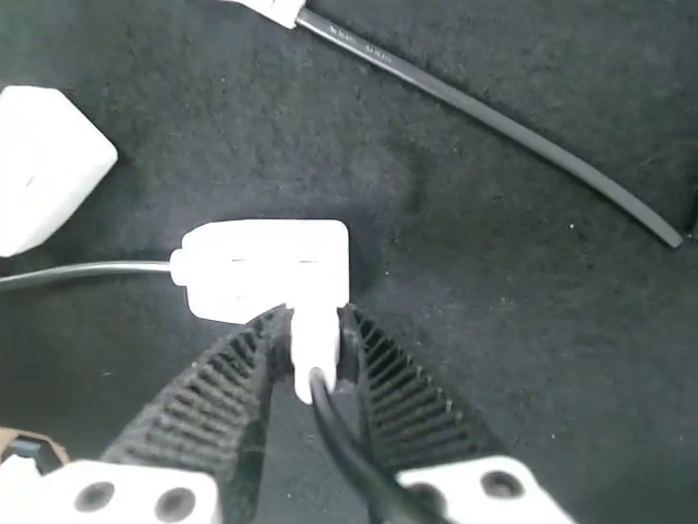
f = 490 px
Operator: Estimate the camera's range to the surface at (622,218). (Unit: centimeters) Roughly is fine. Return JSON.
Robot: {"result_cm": 14}
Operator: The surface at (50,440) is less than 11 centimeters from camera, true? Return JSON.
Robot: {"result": false}
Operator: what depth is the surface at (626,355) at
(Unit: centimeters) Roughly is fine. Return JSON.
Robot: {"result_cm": 16}
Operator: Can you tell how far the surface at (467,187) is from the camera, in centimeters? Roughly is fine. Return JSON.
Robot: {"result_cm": 15}
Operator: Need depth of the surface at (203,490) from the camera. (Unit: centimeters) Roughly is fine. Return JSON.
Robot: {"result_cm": 7}
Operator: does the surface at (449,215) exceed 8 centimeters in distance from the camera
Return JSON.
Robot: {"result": true}
